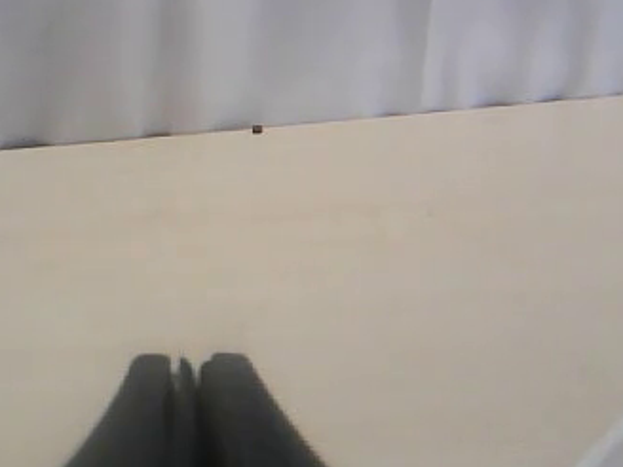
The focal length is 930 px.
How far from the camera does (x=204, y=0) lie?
27.42 inches

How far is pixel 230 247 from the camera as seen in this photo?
591 millimetres

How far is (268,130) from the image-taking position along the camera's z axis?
0.75 m

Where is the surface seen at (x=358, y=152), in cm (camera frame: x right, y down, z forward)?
(3.4, -6.1, 70.8)

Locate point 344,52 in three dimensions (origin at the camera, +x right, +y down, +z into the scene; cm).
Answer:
(2.6, -14.2, 73.6)

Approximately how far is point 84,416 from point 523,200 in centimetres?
33.2

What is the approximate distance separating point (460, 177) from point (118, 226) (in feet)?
0.79

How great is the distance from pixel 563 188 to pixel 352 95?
188mm

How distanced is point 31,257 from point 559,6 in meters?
0.45

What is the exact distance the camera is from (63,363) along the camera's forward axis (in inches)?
19.22

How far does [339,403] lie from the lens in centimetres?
46.3

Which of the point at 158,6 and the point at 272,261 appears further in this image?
the point at 158,6

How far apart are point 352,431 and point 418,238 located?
0.601 feet

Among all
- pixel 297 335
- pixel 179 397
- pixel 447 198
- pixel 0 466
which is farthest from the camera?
pixel 447 198

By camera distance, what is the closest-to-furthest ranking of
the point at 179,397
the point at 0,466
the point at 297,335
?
the point at 179,397 < the point at 0,466 < the point at 297,335

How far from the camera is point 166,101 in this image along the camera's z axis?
73.1 cm

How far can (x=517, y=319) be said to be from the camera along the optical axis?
52.5cm

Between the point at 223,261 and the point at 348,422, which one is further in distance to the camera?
the point at 223,261

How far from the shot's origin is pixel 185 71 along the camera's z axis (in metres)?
0.72

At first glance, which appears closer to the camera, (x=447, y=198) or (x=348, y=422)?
(x=348, y=422)

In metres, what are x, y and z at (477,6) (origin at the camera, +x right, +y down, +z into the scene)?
(0.126, -0.174, 0.737)

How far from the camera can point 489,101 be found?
2.558 feet

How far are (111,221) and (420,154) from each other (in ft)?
0.77
